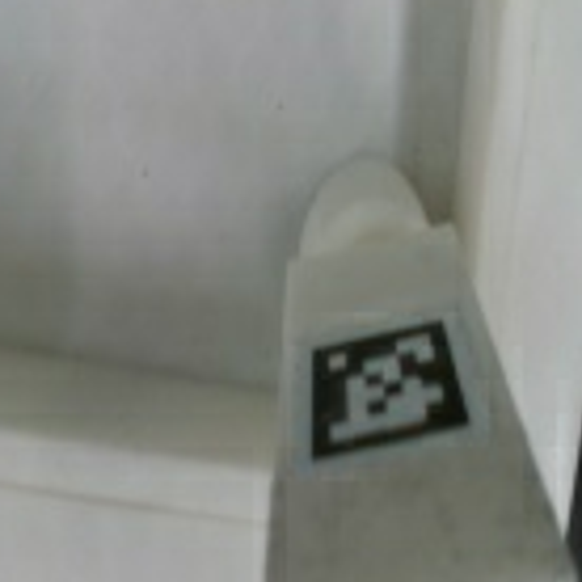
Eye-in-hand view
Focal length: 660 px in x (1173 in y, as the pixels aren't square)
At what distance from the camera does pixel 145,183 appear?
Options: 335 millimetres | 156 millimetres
156 millimetres
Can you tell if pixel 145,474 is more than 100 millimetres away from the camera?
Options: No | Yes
Yes
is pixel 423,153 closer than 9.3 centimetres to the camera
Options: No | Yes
No
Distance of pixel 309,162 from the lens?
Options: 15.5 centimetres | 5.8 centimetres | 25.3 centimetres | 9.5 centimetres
15.5 centimetres
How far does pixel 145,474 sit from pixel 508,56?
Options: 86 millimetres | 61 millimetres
86 millimetres
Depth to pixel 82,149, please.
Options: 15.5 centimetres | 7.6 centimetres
15.5 centimetres
